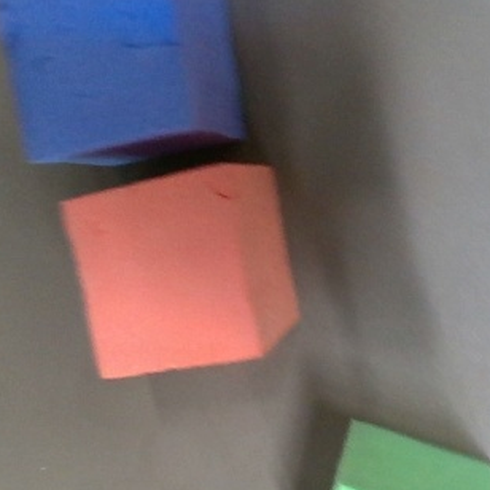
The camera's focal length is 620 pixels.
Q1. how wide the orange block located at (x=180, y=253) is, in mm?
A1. Looks like 75 millimeters.

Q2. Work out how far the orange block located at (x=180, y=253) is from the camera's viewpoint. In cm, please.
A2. The orange block located at (x=180, y=253) sits about 19.5 centimeters away.

